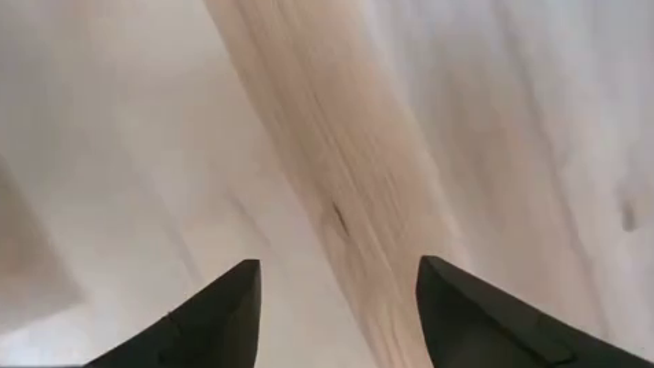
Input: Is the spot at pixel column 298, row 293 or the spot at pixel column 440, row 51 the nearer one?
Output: the spot at pixel column 440, row 51
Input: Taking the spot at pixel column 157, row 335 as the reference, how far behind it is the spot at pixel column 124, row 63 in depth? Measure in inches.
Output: about 2.8 inches
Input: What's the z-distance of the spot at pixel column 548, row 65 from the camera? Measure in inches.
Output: about 5.2 inches
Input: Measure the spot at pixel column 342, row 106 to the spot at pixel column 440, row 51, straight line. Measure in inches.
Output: about 1.3 inches
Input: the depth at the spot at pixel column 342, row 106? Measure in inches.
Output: about 5.4 inches
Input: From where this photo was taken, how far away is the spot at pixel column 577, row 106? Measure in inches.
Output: about 5.4 inches
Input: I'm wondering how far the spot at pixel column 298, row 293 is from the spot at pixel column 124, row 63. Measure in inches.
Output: about 3.7 inches
